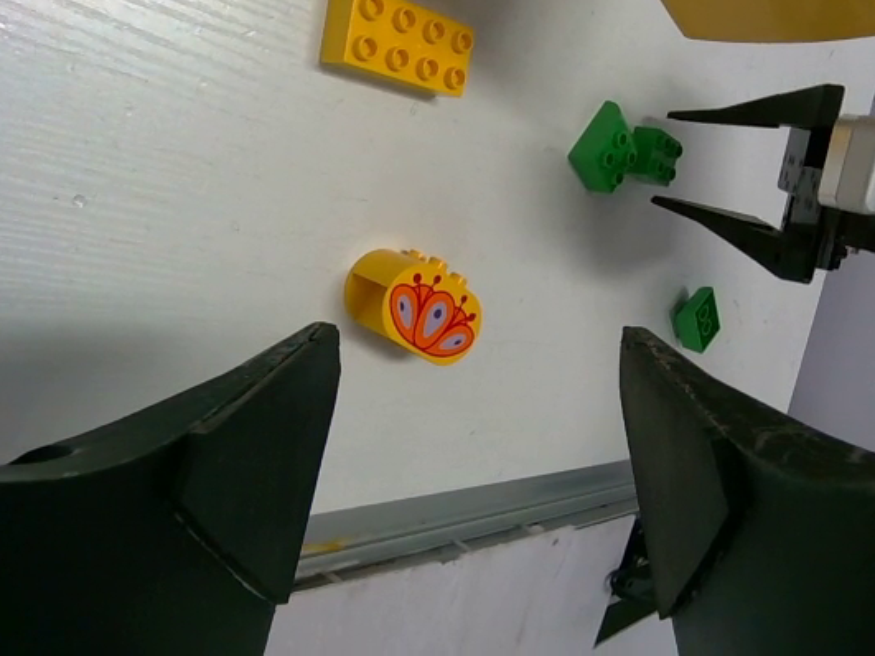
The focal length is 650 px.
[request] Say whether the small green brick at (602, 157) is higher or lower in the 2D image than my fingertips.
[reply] In the 2D image, the small green brick at (602, 157) appears higher than the fingertips.
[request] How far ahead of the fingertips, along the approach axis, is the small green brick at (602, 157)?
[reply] Estimated 20.9 cm.
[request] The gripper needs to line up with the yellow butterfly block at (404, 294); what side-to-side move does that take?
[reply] My estimate is 3.7 cm left.
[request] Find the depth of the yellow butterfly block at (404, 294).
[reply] Around 28.4 cm.
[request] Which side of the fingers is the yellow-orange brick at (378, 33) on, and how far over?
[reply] Just about 4.5 cm left.
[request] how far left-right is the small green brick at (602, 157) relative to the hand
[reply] 6.4 cm right.
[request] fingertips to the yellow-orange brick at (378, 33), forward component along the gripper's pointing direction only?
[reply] Around 15.5 cm forward.
